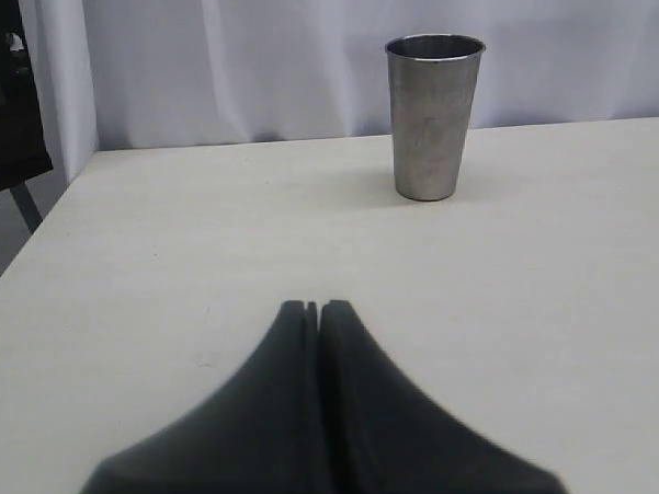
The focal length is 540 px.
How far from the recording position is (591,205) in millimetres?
512

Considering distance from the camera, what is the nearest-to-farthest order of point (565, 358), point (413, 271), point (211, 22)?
point (565, 358) < point (413, 271) < point (211, 22)

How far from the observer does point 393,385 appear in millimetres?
82

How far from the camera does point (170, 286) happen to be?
1.453ft

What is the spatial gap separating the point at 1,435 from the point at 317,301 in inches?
8.60

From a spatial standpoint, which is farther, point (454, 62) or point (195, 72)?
point (195, 72)

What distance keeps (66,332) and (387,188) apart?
325 millimetres

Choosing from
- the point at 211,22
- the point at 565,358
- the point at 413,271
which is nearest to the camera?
the point at 565,358

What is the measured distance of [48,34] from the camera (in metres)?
0.554

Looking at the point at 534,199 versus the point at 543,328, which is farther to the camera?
the point at 534,199

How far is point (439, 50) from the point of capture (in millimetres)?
523

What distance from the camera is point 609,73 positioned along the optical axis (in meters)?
0.660

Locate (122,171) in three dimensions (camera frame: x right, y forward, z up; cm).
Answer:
(-24.3, 62.9, 8.9)

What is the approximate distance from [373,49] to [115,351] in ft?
1.449

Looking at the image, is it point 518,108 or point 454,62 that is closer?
point 454,62

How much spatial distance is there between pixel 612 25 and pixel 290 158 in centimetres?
40.6

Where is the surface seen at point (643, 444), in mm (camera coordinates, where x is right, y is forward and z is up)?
(172, 306, -108)

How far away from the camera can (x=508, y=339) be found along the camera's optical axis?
375mm

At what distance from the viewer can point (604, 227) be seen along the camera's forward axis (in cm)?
48.0

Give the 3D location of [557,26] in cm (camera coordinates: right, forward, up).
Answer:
(26.6, 62.7, 25.7)

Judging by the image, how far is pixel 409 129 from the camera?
1.627ft

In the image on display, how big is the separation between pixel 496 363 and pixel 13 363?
328mm

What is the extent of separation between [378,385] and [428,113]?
1.406ft
